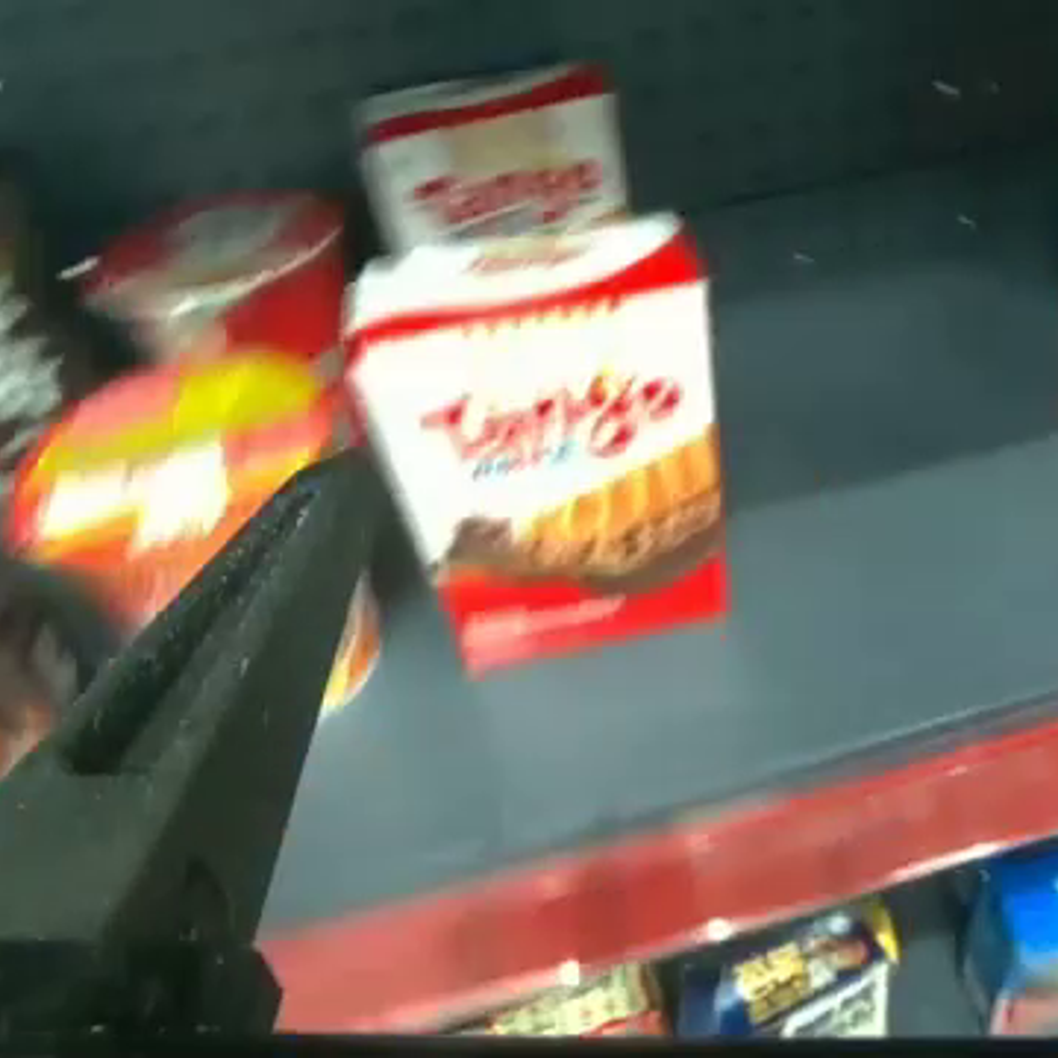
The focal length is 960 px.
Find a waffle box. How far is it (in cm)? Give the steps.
Position in the image: (527, 339)
Edges: (389, 467), (715, 423)
Size in the image = √((715 - 389)² + (467 - 423)²) = 329 px
Physical size ≈ 9.9 cm
Depth = focal length · physical size / size in the image = 960 · 9.9 / 329 = 28.9 cm
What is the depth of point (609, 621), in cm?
34.9
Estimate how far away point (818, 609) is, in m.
0.36
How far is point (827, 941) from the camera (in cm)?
53.4
